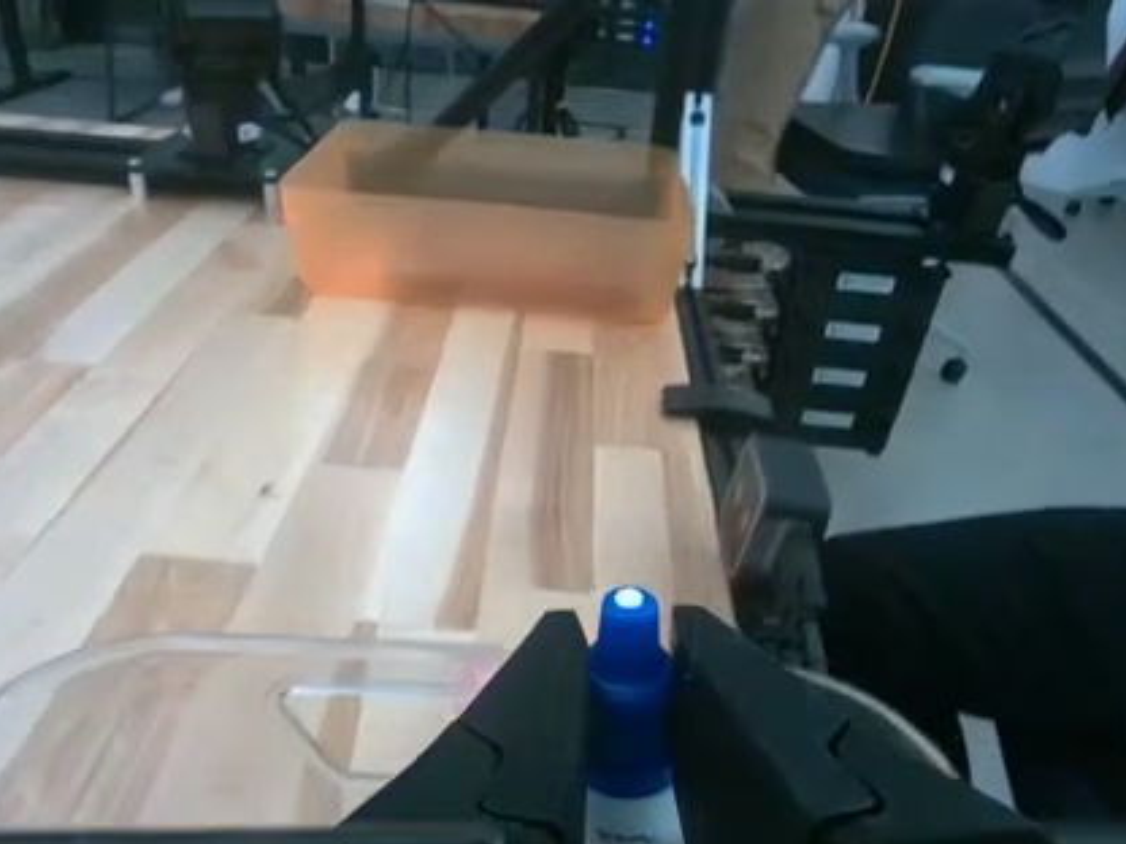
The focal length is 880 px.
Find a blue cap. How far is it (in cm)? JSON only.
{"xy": [629, 661], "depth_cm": 9.8}
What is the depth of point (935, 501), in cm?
205.7
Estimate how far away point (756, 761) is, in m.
0.071
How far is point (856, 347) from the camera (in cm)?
75.1
